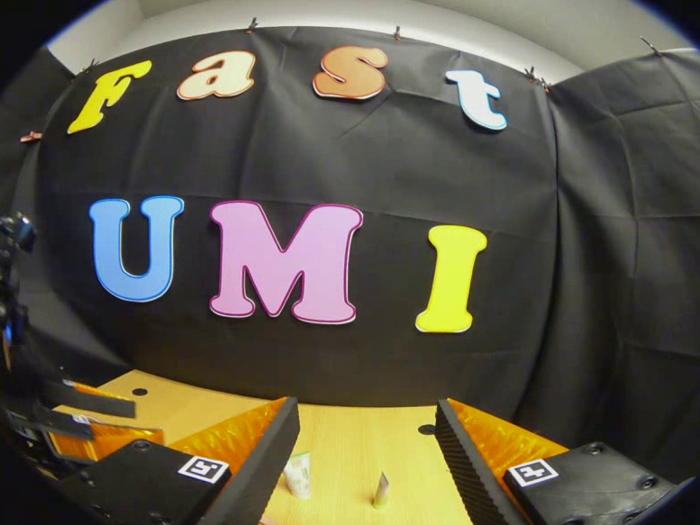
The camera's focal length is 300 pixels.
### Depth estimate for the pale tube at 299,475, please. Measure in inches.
13.3

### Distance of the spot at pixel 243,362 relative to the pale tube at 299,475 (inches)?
15.6

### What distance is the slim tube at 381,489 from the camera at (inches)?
13.0

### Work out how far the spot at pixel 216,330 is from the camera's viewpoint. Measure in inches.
25.5

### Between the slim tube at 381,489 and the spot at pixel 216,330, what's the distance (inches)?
21.6

